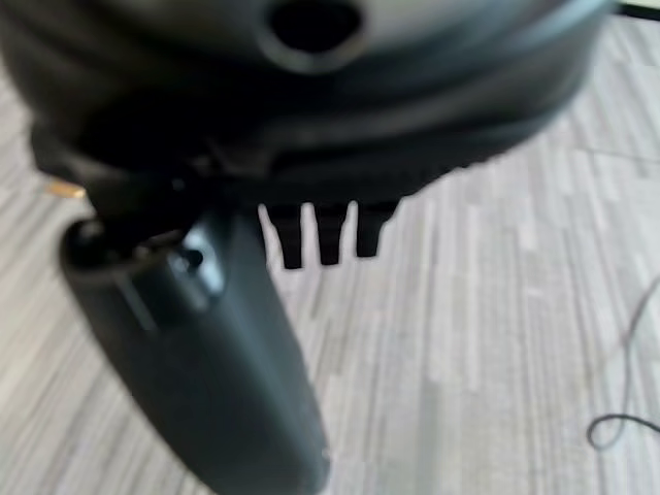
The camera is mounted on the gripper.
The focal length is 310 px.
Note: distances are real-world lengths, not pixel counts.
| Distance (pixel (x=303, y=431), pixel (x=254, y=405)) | 2.0 cm |
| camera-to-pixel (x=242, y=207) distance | 6.5 cm |
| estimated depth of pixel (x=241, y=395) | 6.8 cm |
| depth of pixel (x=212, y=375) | 6.3 cm |
